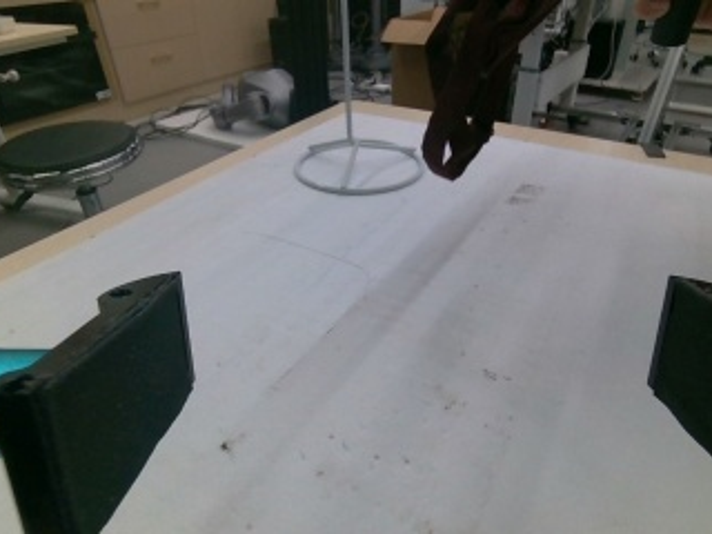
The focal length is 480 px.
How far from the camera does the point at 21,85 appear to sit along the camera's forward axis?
2212 mm

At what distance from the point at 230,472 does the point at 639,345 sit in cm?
24.6

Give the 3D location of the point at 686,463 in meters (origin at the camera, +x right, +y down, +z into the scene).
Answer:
(0.158, 0.094, 0.223)

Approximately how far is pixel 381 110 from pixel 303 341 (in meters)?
0.469

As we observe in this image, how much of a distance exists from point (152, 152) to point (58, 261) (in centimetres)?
211.5

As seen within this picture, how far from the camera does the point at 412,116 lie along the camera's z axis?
0.655m

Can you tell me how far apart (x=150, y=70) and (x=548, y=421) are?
9.480ft

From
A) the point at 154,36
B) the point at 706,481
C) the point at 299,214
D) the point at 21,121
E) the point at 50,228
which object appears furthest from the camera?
the point at 154,36

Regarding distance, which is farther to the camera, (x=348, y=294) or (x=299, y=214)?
(x=299, y=214)

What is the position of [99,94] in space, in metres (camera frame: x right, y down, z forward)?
(-1.308, -0.879, 2.492)

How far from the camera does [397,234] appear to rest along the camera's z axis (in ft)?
1.325

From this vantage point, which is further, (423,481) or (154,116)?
(154,116)

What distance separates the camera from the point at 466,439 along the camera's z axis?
240mm

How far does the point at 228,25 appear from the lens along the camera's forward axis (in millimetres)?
2882

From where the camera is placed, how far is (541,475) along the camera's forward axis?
8.74 inches

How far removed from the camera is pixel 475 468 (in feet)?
0.741

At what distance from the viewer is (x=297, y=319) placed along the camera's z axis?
319 mm

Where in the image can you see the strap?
[463, 101]
